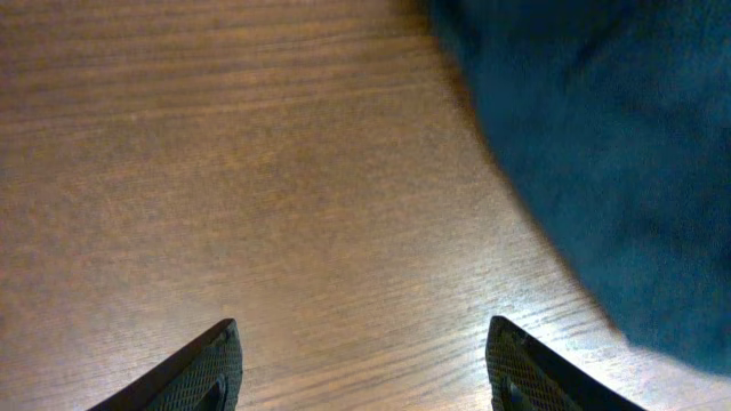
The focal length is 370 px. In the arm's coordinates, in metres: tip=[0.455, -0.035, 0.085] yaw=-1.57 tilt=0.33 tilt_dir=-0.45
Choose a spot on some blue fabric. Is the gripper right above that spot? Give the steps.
Blue fabric: at (597, 74)
Where the gripper would land: (337, 242)
Error right in the image ≈ 0.124 m
Error up in the image ≈ 0.084 m
Image right, in the arm's axes = (cos(yaw), sin(yaw)) = (cos(-1.57), sin(-1.57)) = (0.001, -1.000)
Image up, in the arm's axes = (-sin(yaw), cos(yaw)) = (1.000, 0.001)
Move = error right × image right + error up × image up = 0.124 × (0.001, -1.000) + 0.084 × (1.000, 0.001) = (0.084, -0.124) m
New position = tip + move = (0.455, -0.035) + (0.084, -0.124) = (0.539, -0.159) m
Length of the move = √(0.084² + (-0.124)²) = 0.150 m
Lined up (within 0.02 m)? 0.150 ≥ 0.02, so no
